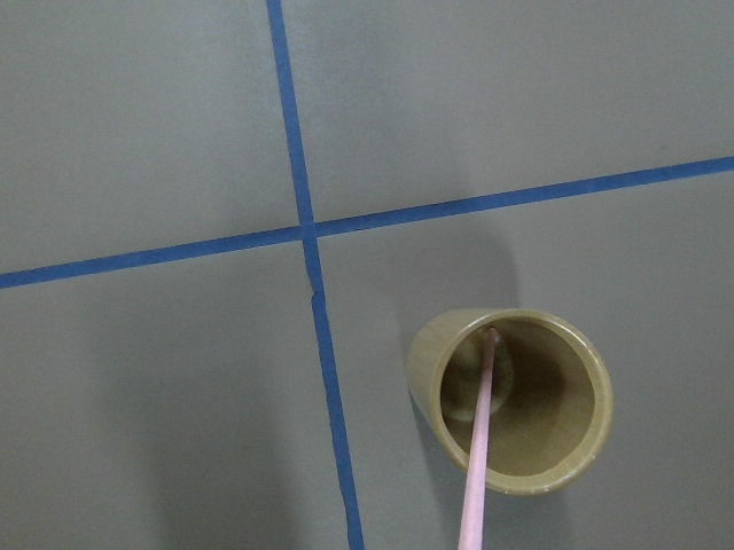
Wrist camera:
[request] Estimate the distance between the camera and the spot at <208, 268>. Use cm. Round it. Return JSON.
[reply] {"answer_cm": 36}
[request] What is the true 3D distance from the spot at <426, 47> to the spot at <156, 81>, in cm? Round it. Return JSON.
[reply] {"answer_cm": 19}
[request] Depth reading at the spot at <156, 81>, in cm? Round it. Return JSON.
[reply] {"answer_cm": 37}
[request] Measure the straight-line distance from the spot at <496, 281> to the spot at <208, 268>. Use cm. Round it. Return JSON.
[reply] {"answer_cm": 20}
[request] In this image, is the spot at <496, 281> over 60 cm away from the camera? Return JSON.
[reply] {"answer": false}
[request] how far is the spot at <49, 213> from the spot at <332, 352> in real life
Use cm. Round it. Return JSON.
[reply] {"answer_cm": 21}
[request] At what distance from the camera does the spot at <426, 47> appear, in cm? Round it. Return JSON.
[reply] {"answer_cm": 38}
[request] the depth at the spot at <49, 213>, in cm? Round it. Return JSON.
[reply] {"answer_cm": 36}
